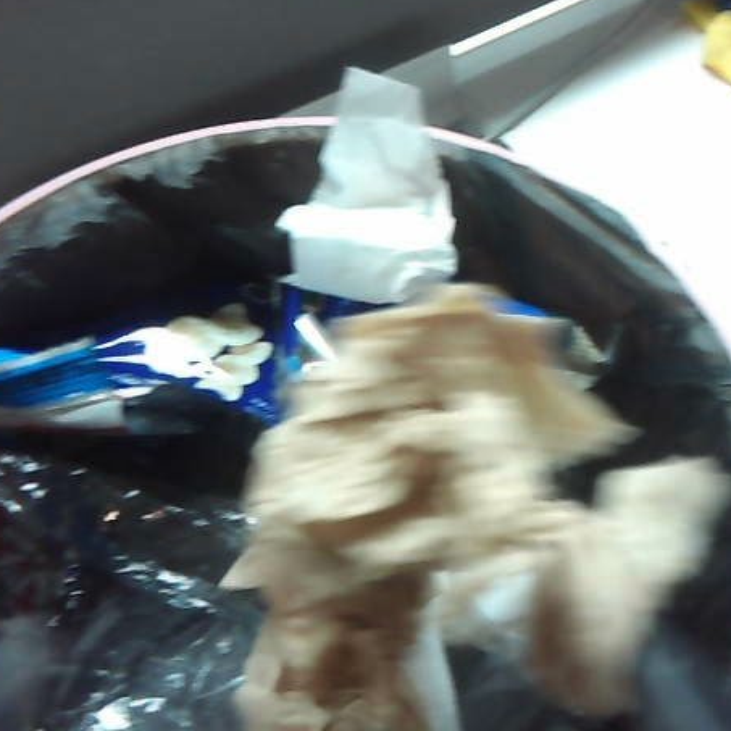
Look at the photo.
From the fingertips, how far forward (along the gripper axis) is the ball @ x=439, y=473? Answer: approximately 0.043 m
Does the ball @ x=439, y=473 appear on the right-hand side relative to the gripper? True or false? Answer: true
